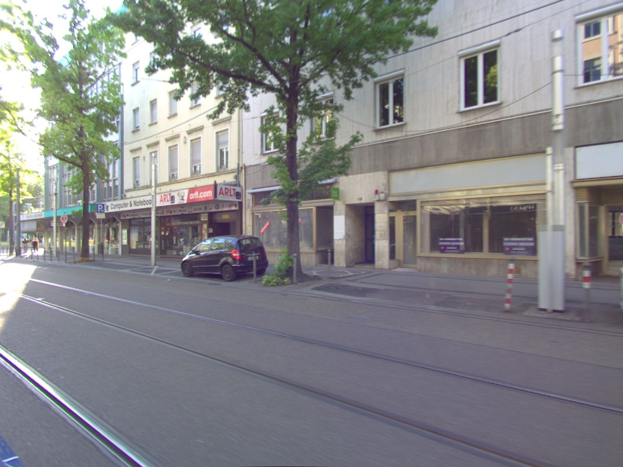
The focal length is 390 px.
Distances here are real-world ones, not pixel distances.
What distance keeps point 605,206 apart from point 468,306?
22.7 ft

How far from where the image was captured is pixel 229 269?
44.7 ft

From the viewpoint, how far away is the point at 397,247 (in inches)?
627

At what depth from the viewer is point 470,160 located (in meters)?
13.3

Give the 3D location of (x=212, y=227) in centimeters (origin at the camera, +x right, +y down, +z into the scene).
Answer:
(-589, -34, 2261)

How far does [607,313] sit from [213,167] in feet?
62.2

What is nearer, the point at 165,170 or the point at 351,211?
the point at 351,211

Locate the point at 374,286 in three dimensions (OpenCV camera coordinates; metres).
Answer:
(1.93, 1.58, 12.19)

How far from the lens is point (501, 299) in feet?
31.5

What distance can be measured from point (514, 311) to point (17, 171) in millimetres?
41264

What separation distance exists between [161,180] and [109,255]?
418 inches

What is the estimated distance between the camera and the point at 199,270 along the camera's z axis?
14.7m

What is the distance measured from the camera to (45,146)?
22458 mm

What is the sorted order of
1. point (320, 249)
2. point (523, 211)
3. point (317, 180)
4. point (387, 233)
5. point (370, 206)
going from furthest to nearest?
point (523, 211), point (320, 249), point (370, 206), point (387, 233), point (317, 180)

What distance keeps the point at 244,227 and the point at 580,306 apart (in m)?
15.0

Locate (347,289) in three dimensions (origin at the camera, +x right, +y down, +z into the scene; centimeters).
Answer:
(106, 161, 1164)

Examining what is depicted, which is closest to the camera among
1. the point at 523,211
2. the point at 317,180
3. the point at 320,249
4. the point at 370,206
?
the point at 317,180

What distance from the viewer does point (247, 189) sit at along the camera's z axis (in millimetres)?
20287

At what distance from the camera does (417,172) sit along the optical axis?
14.6 m

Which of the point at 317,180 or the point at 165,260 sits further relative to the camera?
the point at 165,260

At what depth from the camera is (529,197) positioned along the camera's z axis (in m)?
12.4

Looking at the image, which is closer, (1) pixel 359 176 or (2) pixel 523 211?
(1) pixel 359 176

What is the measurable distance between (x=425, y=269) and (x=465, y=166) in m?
3.75
